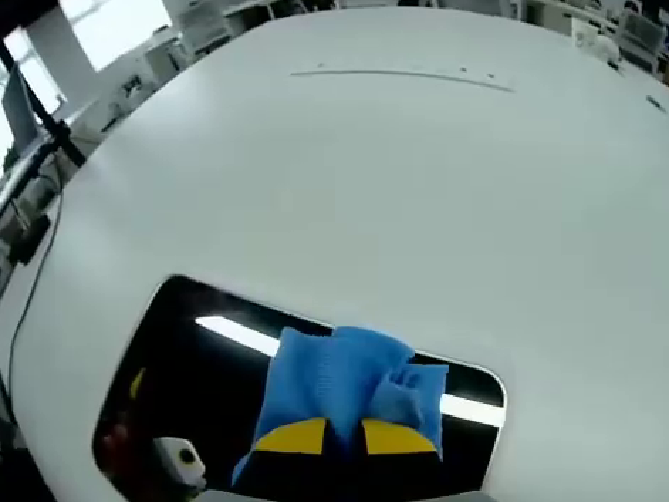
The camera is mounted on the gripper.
1. does the blue cloth at (343,378) exceed 20 cm in distance from the camera
Format: JSON
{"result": false}
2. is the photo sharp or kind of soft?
kind of soft and blurry
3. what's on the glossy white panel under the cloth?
the glossy panel is black, not white
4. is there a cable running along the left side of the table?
yes, a thin dark cable runs along the left side.
5. What's the camera depth reading for the spot at pixel (202,47) (centimetres)? Format: JSON
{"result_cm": 245.2}
